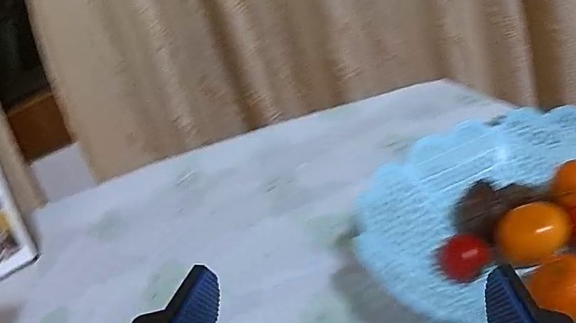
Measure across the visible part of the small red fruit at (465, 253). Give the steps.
Actual size ~ 2.8 cm
Edge pixels: (447, 276), (478, 238)
Size in pixels = sqrt((478 - 447)**2 + (276 - 238)**2) = 49 px
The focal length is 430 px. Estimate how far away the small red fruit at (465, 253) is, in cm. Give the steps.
Depth = focal length * actual size / size in pixels = 430 * 2.8 / 49 = 24.6 cm
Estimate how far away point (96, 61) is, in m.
0.67
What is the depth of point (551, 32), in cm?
82.6
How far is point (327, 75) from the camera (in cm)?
77.0
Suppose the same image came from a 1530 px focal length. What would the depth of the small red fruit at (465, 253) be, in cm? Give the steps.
Depth = focal length * actual size / size in pixels = 1530 * 2.8 / 49 = 87.4 cm
